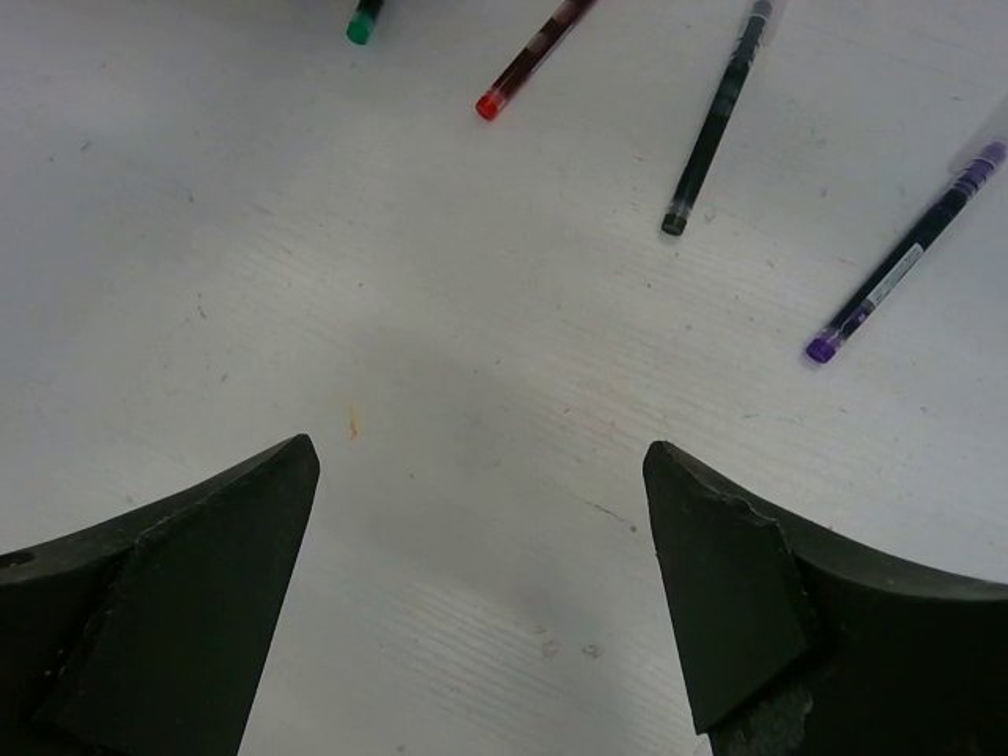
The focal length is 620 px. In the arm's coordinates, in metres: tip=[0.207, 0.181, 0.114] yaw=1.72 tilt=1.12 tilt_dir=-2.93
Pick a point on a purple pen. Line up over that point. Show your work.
Purple pen: at (911, 248)
Spot straight below the gripper: (521, 485)
Error right in the picture ≈ 0.153 m
Error up in the picture ≈ 0.090 m
Picture right, in the arm's axes = (cos(yaw), sin(yaw)) = (cos(1.72), sin(1.72)) = (-0.149, 0.989)
Picture up, in the arm's axes = (-sin(yaw), cos(yaw)) = (-0.989, -0.149)
Move = error right * picture right + error up * picture up = 0.153 * (-0.149, 0.989) + 0.090 * (-0.989, -0.149) = (-0.112, 0.138) m
Target = tip + move = (0.207, 0.181) + (-0.112, 0.138) = (0.095, 0.319) m
Distance to move = sqrt((-0.112)^2 + 0.138^2) = 0.178 m
Lined up before moving (within 0.02 m)? 0.178 >= 0.02, so no
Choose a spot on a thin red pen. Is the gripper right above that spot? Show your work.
Thin red pen: at (541, 48)
Spot straight below the gripper: (521, 485)
Error right in the picture ≈ 0.010 m
Error up in the picture ≈ 0.191 m
Picture right, in the arm's axes = (cos(yaw), sin(yaw)) = (cos(1.72), sin(1.72)) = (-0.149, 0.989)
Picture up, in the arm's axes = (-sin(yaw), cos(yaw)) = (-0.989, -0.149)
Move = error right * picture right + error up * picture up = 0.010 * (-0.149, 0.989) + 0.191 * (-0.989, -0.149) = (-0.190, -0.019) m
Target = tip + move = (0.207, 0.181) + (-0.190, -0.019) = (0.017, 0.162) m
Distance to move = sqrt((-0.190)^2 + (-0.019)^2) = 0.191 m
Lined up (within 0.02 m)? 0.191 >= 0.02, so no
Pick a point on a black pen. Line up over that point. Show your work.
Black pen: at (733, 87)
Spot straight below the gripper: (521, 485)
Error right in the picture ≈ 0.091 m
Error up in the picture ≈ 0.164 m
Picture right, in the arm's axes = (cos(yaw), sin(yaw)) = (cos(1.72), sin(1.72)) = (-0.149, 0.989)
Picture up, in the arm's axes = (-sin(yaw), cos(yaw)) = (-0.989, -0.149)
Move = error right * picture right + error up * picture up = 0.091 * (-0.149, 0.989) + 0.164 * (-0.989, -0.149) = (-0.176, 0.066) m
Target = tip + move = (0.207, 0.181) + (-0.176, 0.066) = (0.031, 0.247) m
Distance to move = sqrt((-0.176)^2 + 0.066^2) = 0.188 m
Lined up before moving (within 0.02 m)? 0.188 >= 0.02, so no
